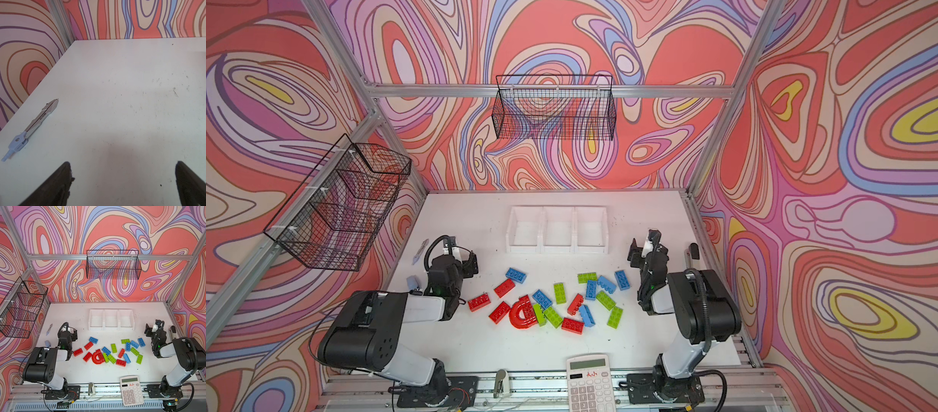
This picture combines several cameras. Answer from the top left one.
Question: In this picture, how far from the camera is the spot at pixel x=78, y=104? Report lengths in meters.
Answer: About 0.25 m.

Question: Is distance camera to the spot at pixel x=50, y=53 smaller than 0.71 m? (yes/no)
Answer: Yes.

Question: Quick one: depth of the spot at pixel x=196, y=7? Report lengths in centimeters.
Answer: About 29 cm.

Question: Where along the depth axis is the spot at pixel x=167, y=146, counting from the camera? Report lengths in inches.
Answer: About 6 in.

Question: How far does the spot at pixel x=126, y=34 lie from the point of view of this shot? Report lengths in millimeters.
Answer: About 406 mm.

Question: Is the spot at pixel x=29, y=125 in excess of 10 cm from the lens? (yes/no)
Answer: Yes.

